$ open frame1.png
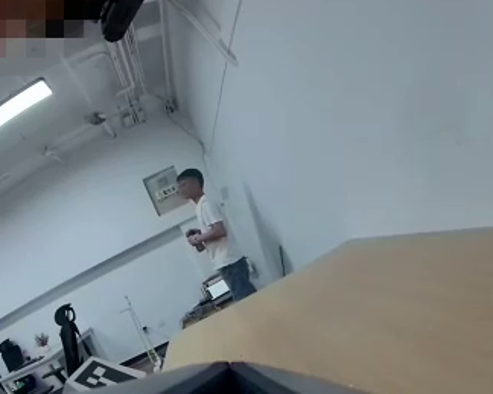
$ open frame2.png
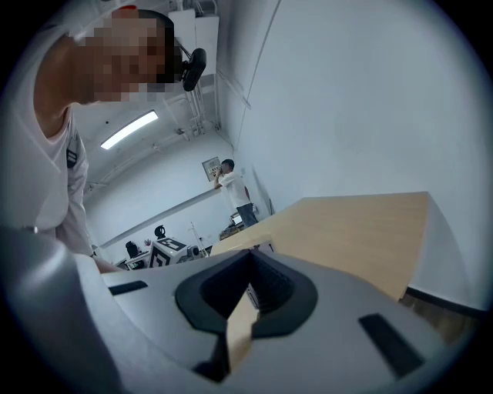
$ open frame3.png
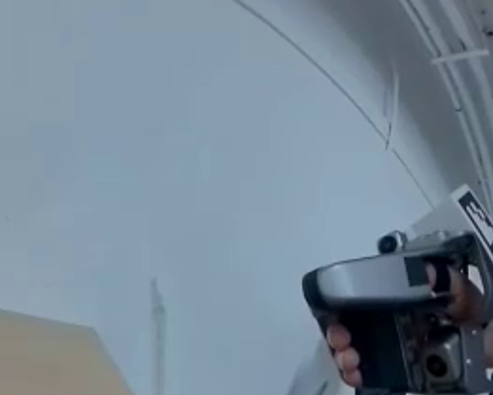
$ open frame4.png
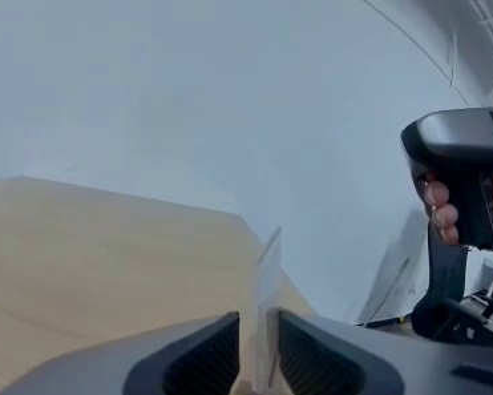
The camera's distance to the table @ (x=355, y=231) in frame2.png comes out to 1.1 ft.
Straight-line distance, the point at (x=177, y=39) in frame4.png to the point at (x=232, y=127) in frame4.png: 1.4 ft.
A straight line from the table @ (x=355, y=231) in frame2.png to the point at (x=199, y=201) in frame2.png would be 9.9 ft long.
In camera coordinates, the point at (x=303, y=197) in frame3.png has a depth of 4.2 ft.
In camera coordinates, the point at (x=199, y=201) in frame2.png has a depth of 9.4 ft.
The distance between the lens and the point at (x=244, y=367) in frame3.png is 3.4 ft.
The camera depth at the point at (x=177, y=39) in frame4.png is 2.2 ft.
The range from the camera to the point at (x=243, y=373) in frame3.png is 3.3 ft.
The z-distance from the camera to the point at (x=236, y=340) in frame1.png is 1.8 ft.
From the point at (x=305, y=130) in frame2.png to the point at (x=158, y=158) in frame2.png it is 11.2 ft.
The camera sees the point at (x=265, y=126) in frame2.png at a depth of 3.9 ft.
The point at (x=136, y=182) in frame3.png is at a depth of 2.6 ft.
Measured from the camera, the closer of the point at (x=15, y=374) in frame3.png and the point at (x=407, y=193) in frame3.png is the point at (x=15, y=374) in frame3.png.
